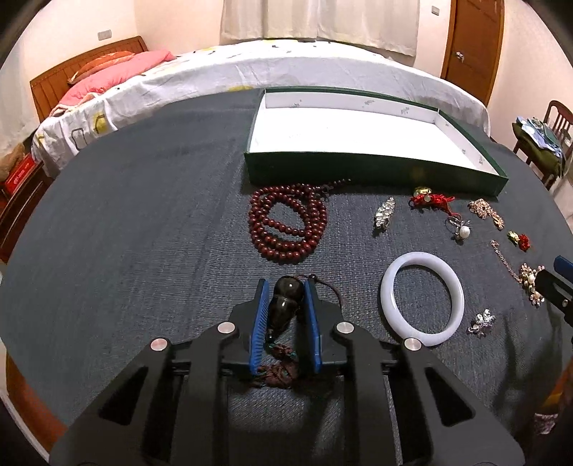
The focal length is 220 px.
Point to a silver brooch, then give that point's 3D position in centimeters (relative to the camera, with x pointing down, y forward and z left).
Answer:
(383, 212), at (-1.6, 16.9, -7.9)

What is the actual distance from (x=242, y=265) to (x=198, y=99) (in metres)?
0.52

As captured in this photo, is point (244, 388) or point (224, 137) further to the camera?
point (224, 137)

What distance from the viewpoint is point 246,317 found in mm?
85

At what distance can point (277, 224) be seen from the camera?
156 millimetres

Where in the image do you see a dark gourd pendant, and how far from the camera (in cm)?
[283,303], 11.2 cm

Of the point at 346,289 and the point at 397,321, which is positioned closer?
the point at 397,321

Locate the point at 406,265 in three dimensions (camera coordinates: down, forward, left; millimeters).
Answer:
(25, 145, -88)

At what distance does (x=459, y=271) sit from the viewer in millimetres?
139

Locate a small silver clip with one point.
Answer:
(481, 323)

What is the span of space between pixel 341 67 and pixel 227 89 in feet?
1.02

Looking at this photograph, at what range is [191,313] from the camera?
4.91 inches

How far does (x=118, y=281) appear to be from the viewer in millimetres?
135

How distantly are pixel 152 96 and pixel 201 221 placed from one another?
2.047 ft

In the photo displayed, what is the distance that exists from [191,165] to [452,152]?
1.217 ft

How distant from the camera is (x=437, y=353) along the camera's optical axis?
0.10 m

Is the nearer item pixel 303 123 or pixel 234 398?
pixel 234 398

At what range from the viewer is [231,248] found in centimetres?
15.7

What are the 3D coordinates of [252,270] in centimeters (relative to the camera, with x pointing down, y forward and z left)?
(2.6, 14.6, 2.3)

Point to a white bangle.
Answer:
(422, 299)

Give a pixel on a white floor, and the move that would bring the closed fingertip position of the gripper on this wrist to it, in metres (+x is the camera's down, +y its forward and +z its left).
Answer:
[352,132], offset (-0.168, 0.138, -0.089)

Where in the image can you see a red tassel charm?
(431,200)

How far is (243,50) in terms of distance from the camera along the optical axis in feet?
2.43
